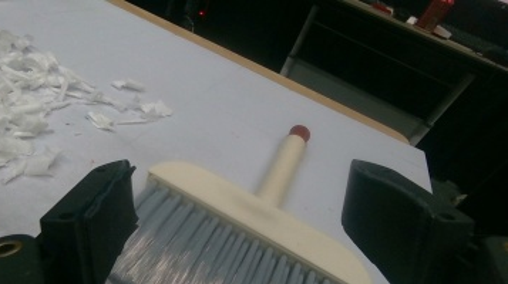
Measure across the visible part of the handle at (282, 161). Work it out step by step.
Physical size ≈ 2.2 cm
Opposite edges: (275, 158), (296, 169)
Size in pixels = √((296 − 275)² + (169 − 158)²) = 24 px
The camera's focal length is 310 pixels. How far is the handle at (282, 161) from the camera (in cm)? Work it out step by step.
Distance from the camera = focal length × physical size ÷ size in pixels = 310 × 2.2 ÷ 24 = 28.4 cm
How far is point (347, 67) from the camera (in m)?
1.52
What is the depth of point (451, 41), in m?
1.08
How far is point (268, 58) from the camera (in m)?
1.71
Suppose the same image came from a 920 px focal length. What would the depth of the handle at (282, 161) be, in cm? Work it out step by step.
Distance from the camera = focal length × physical size ÷ size in pixels = 920 × 2.2 ÷ 24 = 84.3 cm
